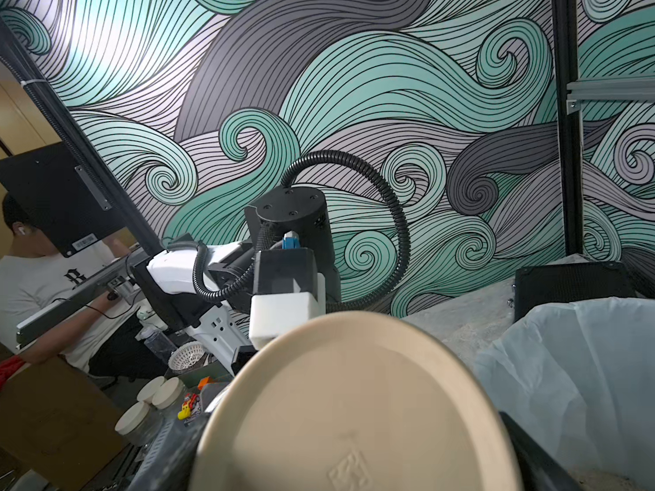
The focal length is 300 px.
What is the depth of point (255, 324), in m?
0.145
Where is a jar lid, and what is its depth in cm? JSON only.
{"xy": [171, 389], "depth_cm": 83.1}
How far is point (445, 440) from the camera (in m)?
0.073
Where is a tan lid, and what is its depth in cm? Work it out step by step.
Location: (356, 431)
Endpoints: (210, 419), (499, 419)
Apparent size = 499 - 210 = 289 px
Real size ≈ 7.5 cm
Distance = focal length × real size / apparent size = 300 × 7.5 / 289 = 7.8 cm
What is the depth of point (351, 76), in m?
0.636
